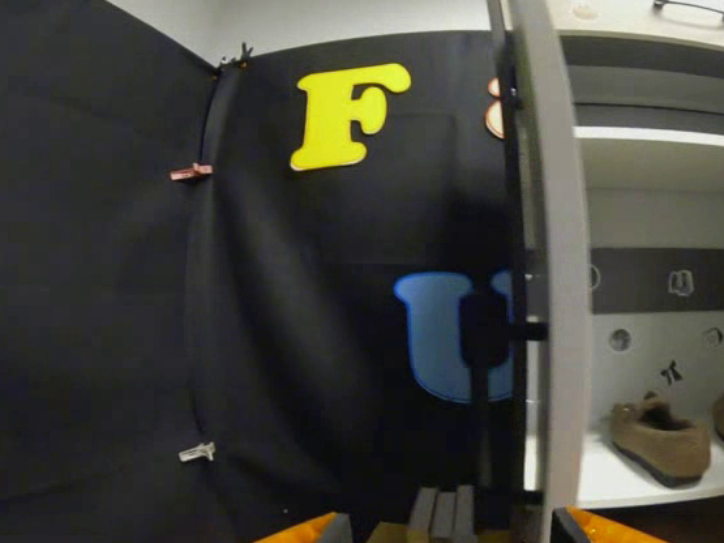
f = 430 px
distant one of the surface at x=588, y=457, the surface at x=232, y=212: the surface at x=232, y=212
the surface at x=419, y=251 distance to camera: 91.5 cm
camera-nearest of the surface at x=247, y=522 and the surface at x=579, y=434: the surface at x=579, y=434
